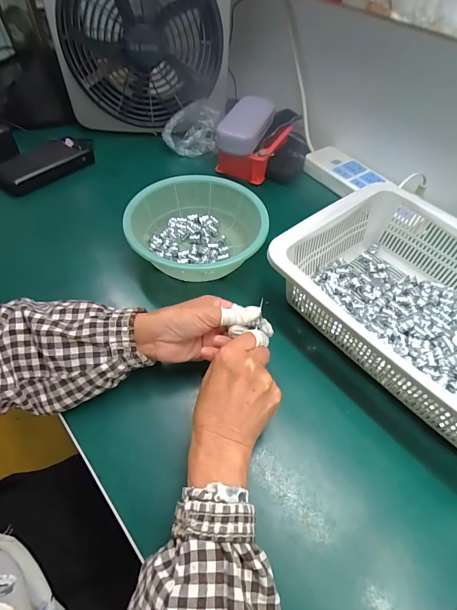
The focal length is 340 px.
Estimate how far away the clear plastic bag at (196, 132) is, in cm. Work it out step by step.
Edges: (162, 132), (215, 132)
Real size ≈ 10.0 cm
Size in the image = 215 − 162 = 53 px
Depth = focal length × real size ÷ size in the image = 340 × 10.0 ÷ 53 = 64.2 cm
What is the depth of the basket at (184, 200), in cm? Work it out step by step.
Edges: (122, 226), (269, 226)
Real size ≈ 20.5 cm
Size in the image = 269 − 122 = 147 px
Depth = focal length × real size ÷ size in the image = 340 × 20.5 ÷ 147 = 47.4 cm
